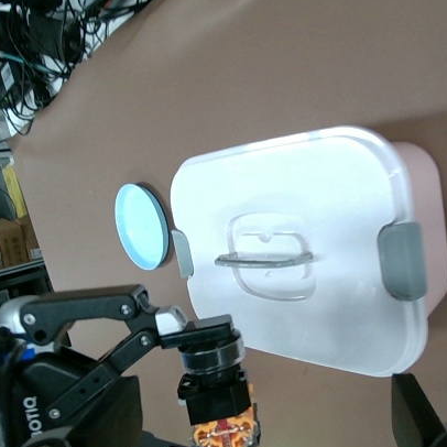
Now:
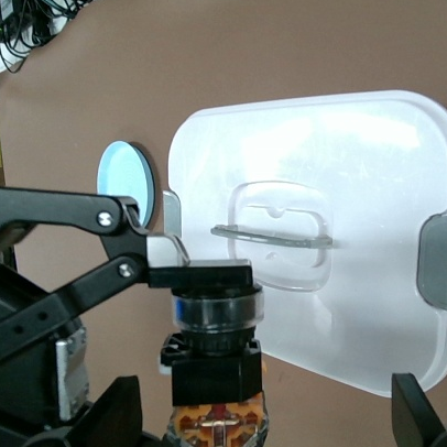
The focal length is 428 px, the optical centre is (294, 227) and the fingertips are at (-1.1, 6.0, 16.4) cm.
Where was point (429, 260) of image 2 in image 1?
[388, 263]
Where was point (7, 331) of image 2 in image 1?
[75, 393]
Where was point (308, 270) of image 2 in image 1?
[299, 282]
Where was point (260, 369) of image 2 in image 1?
[247, 391]
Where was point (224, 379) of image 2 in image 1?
[223, 402]
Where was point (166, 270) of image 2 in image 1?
[171, 335]
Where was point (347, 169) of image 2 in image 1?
[312, 196]
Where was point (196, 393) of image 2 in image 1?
[205, 415]
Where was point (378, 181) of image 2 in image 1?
[337, 203]
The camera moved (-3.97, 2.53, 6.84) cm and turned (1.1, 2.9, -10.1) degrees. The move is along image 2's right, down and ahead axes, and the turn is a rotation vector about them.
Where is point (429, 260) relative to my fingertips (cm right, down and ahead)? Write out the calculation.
In image 1: (388, 263)
Lens distortion: small
Corrected for the turn = (388, 263) rotated by (-1.1, -2.9, 10.1) degrees = (357, 285)
Shift in x = 357 - 429 = -72 px
Pixels from centre = 357 - 294 = 63 px
Depth = (focal length × move right - pixels from centre × move ahead) / shift = (428 × (-3.97) - 63 × 6.84) / (-72) = (-1699.16 - 430.92) / (-72) = -2130.08 / (-72) = 29.6 cm
Right of the camera = (x - centre x) × depth / focal length = (429 - 294) × 29.6 / 428 = 9.3 cm
Down from the camera = (y - centre y) × depth / focal length = (260 - 227) × 29.6 / 428 = 2.3 cm
Offset = (right, down, depth) - fingertips = (9.3, 2.3, 29.6) - (-1.1, 6.0, 16.4) = (10.4, -3.7, 13.2) cm
Would closing now pinch that exact spot? no
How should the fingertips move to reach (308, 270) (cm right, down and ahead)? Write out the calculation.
In image 1: (299, 282)
Lens distortion: small
Corrected for the turn = (299, 282) rotated by (-1.1, -2.9, 10.1) degrees = (267, 289)
Shift in x = 267 - 308 = -41 px
Pixels from centre = 267 - 294 = -27 px
Depth = (focal length × move right - pixels from centre × move ahead) / shift = (428 × (-3.97) - (-27) × 6.84) / (-41) = (-1699.16 - (-184.68)) / (-41) = -1514.48 / (-41) = 36.9 cm
Right of the camera = (x - centre x) × depth / focal length = (308 - 294) × 36.9 / 428 = 1.2 cm
Down from the camera = (y - centre y) × depth / focal length = (270 - 227) × 36.9 / 428 = 3.7 cm
Offset = (right, down, depth) - fingertips = (1.2, 3.7, 36.9) - (-1.1, 6.0, 16.4) = (2.3, -2.3, 20.5) cm
Would closing now pinch that exact spot? no
